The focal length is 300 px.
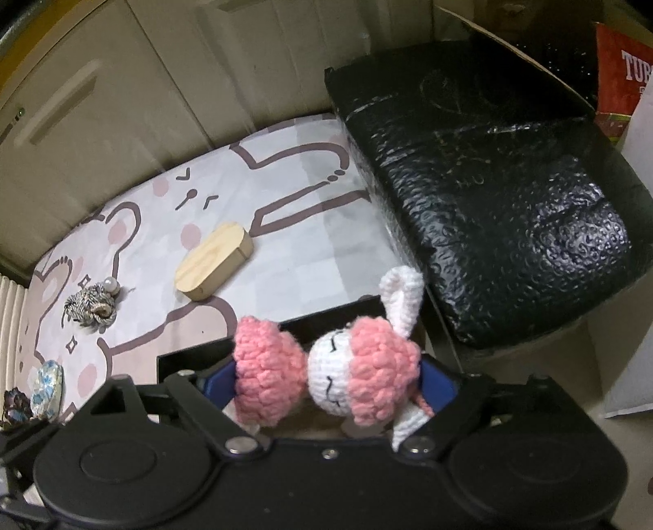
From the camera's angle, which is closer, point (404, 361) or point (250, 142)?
point (404, 361)

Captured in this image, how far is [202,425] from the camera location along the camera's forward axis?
0.06m

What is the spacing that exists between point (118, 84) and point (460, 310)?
0.45 m

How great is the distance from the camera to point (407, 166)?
0.706ft

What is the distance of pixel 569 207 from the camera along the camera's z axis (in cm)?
16.6

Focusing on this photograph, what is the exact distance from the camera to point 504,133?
0.20 metres

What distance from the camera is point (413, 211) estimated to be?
20.4 centimetres

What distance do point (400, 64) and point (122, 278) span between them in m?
0.43

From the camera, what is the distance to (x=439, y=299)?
0.585 ft

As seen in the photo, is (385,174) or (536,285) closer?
(536,285)

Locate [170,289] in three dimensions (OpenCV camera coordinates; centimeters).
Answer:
(-18.0, 0.6, 30.3)

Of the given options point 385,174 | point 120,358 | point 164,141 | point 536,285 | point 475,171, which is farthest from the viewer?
point 164,141

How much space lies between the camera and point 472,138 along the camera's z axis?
206 millimetres

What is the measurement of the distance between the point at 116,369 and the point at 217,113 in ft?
1.16

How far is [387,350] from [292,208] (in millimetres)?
236

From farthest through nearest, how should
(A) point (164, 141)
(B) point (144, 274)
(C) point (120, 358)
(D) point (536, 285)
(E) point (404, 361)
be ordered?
(A) point (164, 141)
(B) point (144, 274)
(C) point (120, 358)
(D) point (536, 285)
(E) point (404, 361)

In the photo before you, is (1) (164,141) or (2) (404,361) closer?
(2) (404,361)

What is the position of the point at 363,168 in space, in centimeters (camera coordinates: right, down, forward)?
(2.9, -10.9, 27.2)

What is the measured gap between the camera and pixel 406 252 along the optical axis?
0.733 feet

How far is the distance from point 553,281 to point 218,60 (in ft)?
1.35

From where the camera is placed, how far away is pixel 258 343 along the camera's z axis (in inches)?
5.06

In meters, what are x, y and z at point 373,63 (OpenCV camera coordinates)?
(0.047, -0.258, 0.287)

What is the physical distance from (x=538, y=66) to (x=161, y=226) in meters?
0.46
